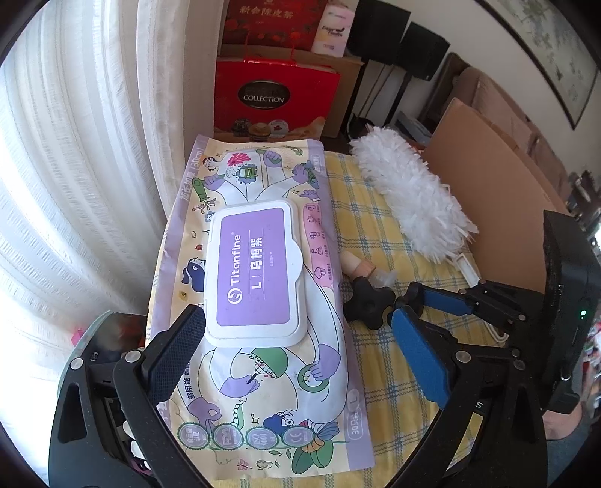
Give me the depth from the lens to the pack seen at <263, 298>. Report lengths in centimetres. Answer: 14.5 centimetres
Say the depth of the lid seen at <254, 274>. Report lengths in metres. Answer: 0.153 metres
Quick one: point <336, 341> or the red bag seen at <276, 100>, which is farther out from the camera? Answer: the red bag seen at <276, 100>
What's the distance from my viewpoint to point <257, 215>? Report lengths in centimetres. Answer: 17.4 centimetres
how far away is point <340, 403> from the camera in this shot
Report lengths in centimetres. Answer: 12.0 centimetres
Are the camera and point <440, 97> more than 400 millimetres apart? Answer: yes
